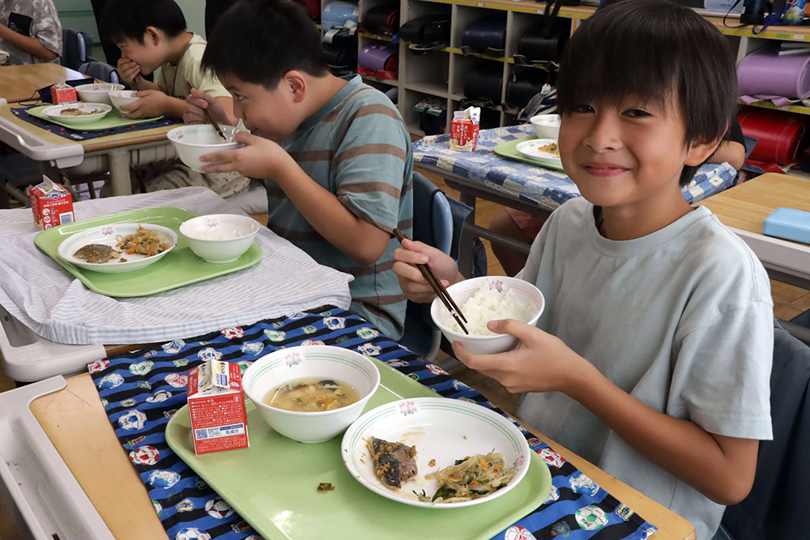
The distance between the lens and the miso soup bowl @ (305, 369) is 43.4 inches.
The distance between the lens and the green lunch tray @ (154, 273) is 54.5 inches.
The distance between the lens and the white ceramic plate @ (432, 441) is 40.6 inches.
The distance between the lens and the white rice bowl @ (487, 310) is 45.2 inches.
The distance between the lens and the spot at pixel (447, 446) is 40.4 inches.
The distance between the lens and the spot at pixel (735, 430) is 41.4 inches.
